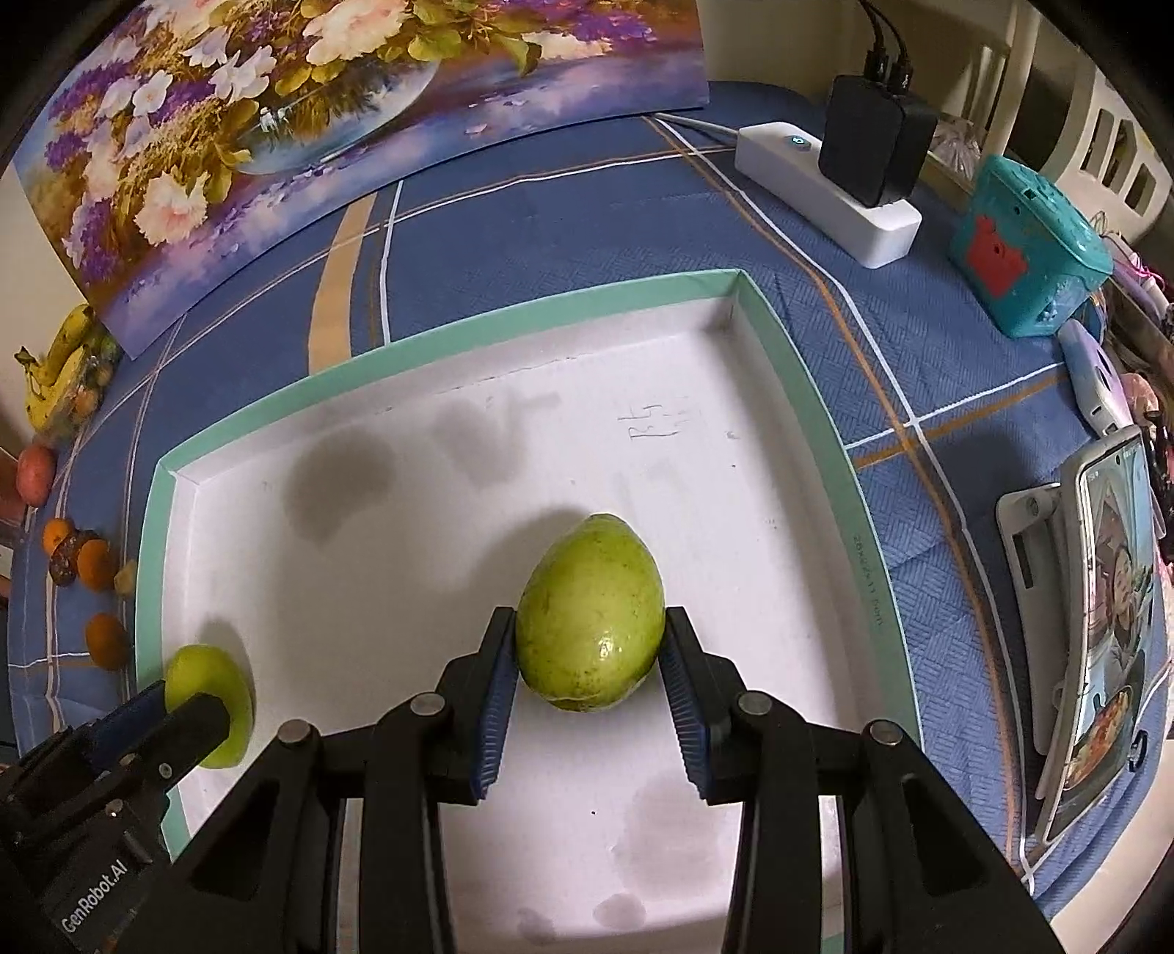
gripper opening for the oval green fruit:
3.6cm
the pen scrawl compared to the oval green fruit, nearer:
the oval green fruit
